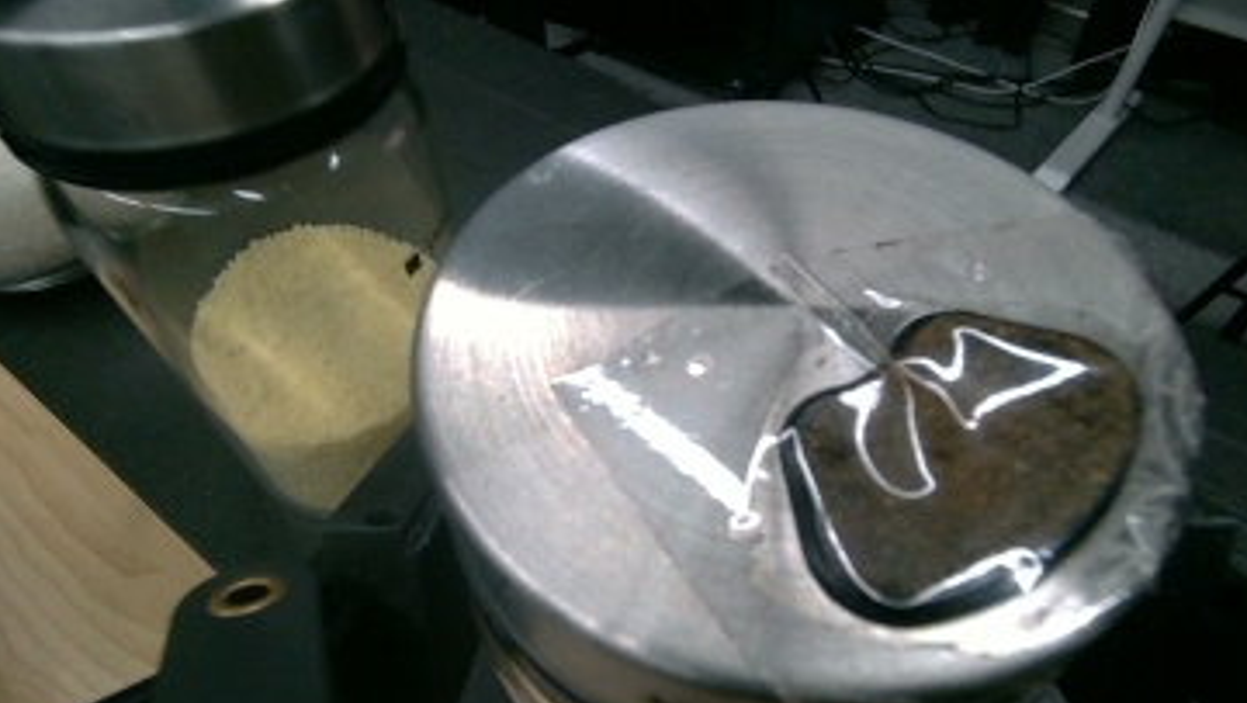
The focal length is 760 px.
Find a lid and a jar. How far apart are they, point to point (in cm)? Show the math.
Lid: at (161, 77), depth ≈ 9.3 cm
Jar: at (202, 95), depth ≈ 9.6 cm
Gap across the image ≈ 0.4 cm
Depth gap = 9.6 − 9.3 = 0.3 cm
Total distance = √(gap across the image² + depth gap²) = √(0.4² + 0.3²) = 0.5 cm
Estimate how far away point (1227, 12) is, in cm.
151.8
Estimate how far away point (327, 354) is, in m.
0.131
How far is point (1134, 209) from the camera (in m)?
1.571
